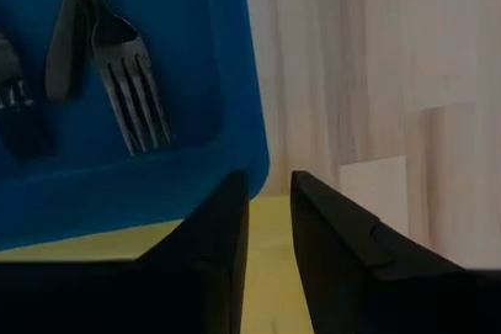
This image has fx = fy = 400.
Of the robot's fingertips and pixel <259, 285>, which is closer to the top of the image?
the robot's fingertips
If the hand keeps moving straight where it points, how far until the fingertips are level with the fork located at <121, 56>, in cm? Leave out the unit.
10.4
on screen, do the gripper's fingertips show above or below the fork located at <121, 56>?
below
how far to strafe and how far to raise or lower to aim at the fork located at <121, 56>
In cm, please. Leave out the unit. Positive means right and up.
[-7.2, 1.9]
